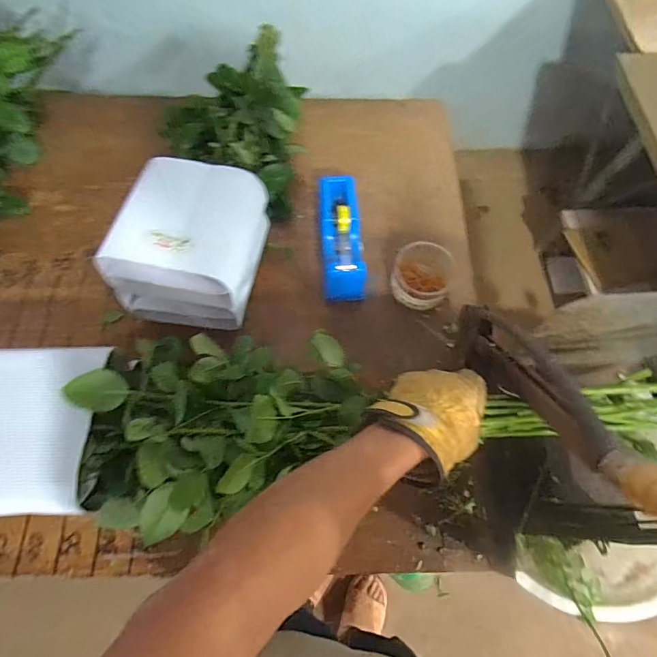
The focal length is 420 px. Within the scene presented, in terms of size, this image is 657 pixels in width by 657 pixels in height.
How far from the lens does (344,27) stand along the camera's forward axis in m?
1.318

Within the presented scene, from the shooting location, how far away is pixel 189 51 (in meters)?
1.211

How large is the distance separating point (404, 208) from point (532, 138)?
102.9 centimetres

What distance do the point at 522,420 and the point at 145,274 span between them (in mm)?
496

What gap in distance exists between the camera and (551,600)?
84.6 cm

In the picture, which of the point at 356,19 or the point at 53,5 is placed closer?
the point at 53,5

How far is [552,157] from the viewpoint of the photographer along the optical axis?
1464 mm

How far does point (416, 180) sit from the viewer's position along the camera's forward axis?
0.827 metres

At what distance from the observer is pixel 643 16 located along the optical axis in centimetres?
102.0

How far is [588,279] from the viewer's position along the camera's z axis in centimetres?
122.1

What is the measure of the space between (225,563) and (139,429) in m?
0.257

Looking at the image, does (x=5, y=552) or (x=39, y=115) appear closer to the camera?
(x=5, y=552)

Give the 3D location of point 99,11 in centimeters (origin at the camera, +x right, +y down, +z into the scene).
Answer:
(-60.7, -83.7, 111.1)

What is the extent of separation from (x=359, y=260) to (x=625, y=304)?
14.02 inches

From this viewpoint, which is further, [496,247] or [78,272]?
[496,247]

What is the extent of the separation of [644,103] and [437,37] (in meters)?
0.770

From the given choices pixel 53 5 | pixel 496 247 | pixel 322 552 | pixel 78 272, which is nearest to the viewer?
pixel 322 552

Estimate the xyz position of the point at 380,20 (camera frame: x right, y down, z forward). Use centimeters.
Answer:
(16.6, -97.9, 133.7)

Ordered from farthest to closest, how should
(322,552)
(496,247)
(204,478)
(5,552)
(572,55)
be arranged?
(496,247) > (572,55) > (5,552) > (204,478) > (322,552)

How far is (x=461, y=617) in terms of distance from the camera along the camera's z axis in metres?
1.202

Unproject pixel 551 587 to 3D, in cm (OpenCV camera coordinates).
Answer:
(46.6, 54.0, 87.7)

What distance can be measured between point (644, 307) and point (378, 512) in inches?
16.86

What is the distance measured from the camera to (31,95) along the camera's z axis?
2.539 feet
